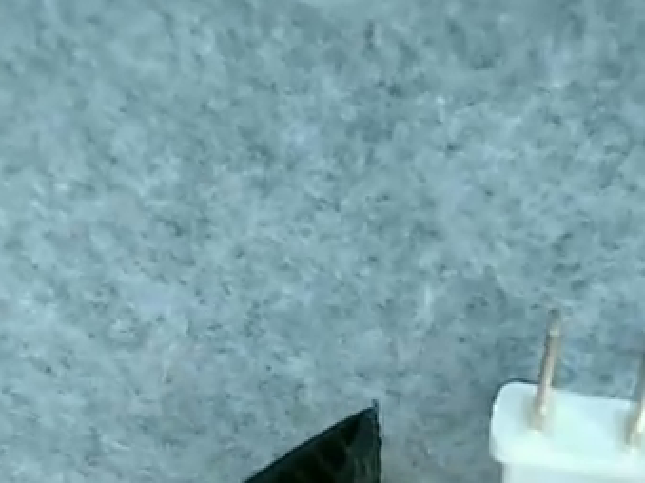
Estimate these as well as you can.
distance from the grey bench near x=107, y=88 to the plug near x=583, y=464 is roughly 78 mm
Between the grey bench near x=107, y=88 and the surface at x=69, y=480, the nearer to the camera turns out to be the grey bench near x=107, y=88.
For the surface at x=267, y=392 versus the plug near x=583, y=464, closer to the camera is the plug near x=583, y=464.
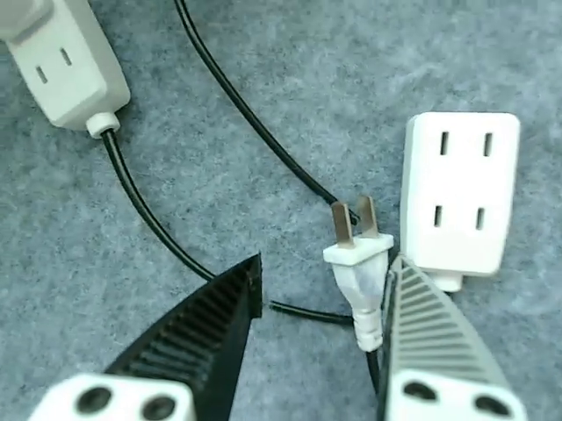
distance from the loose plug near x=359, y=264 to the white outlet block near x=461, y=188 is roughly 39 mm
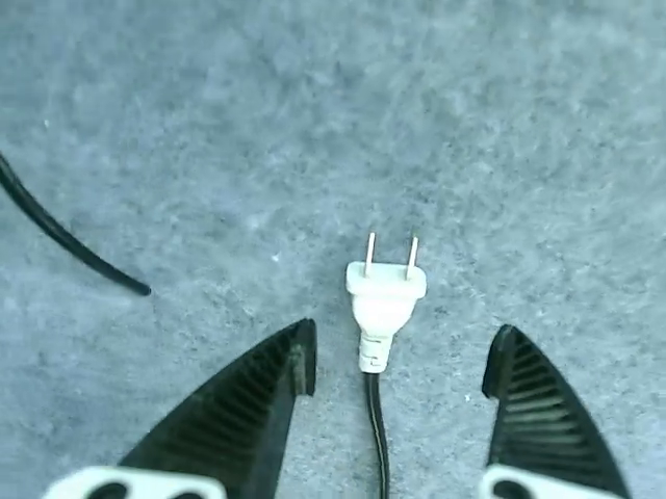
distance from the surface at x=426, y=392 to the loose plug near x=384, y=290 is roughly 51 mm
